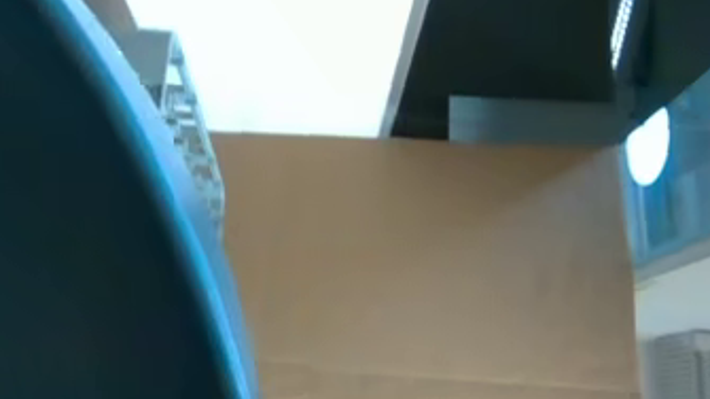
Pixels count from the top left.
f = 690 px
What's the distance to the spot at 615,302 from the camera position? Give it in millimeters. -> 1211 mm
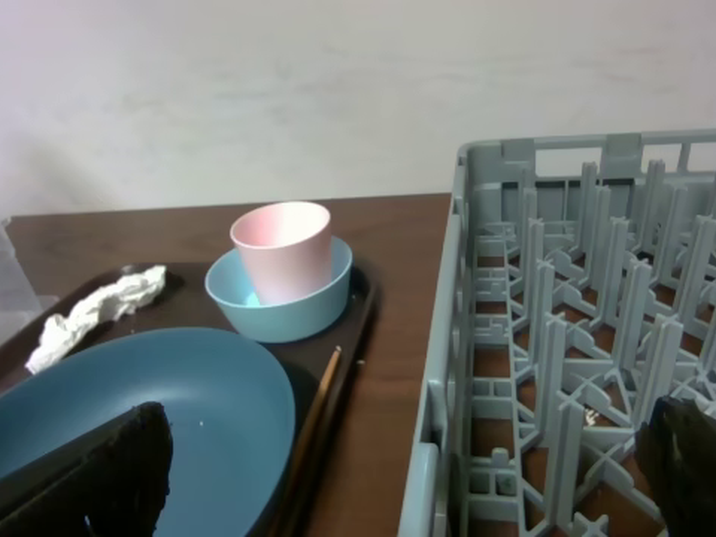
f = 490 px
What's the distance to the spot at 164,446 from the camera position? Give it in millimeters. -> 98 mm
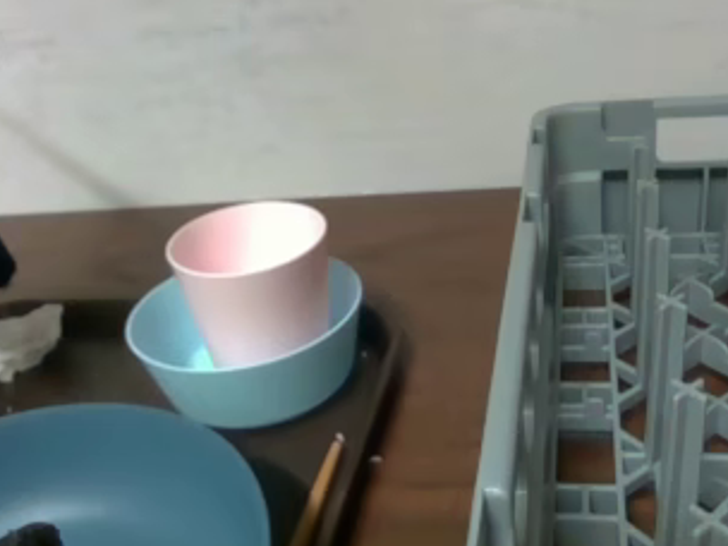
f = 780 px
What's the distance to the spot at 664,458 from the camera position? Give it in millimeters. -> 244 mm
